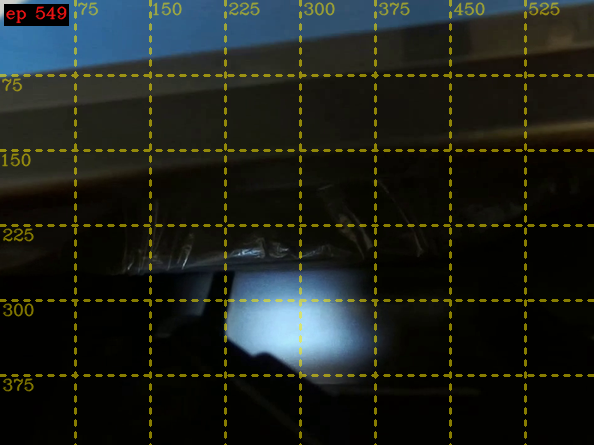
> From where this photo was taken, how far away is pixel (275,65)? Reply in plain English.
Looks like 8.1 cm.
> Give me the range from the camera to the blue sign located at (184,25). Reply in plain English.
8.4 cm, roughly.
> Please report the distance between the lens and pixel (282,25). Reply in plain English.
8.2 cm from the camera.
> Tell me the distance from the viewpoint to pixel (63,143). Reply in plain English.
Somewhere near 8.4 cm.
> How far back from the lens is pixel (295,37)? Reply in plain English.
I'd say 8.2 cm.
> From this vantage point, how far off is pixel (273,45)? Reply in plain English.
Roughly 8.2 cm.
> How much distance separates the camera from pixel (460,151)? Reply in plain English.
Roughly 8.0 cm.
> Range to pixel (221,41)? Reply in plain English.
Close to 8.3 cm.
